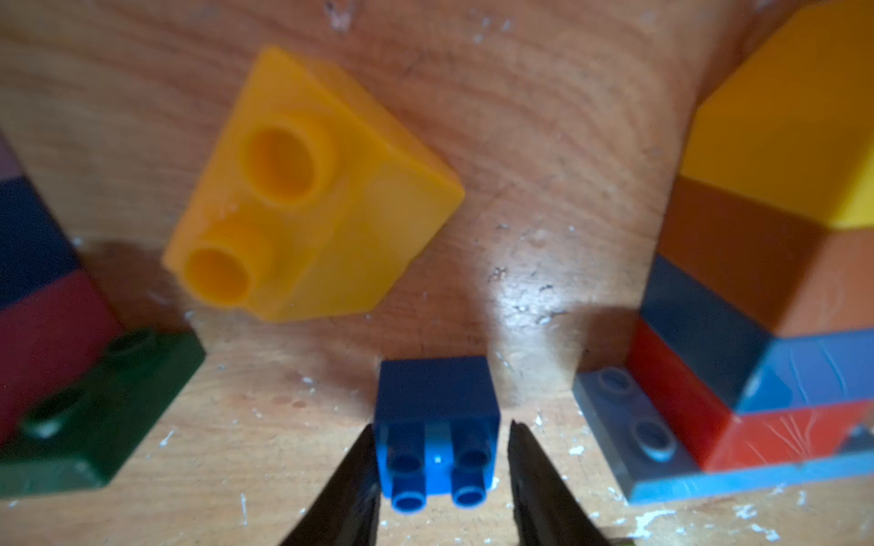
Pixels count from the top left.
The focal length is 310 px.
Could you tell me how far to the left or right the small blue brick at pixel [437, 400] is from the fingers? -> 1 millimeter left
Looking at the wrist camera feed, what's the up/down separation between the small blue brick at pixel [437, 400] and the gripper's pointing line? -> 24 millimeters up
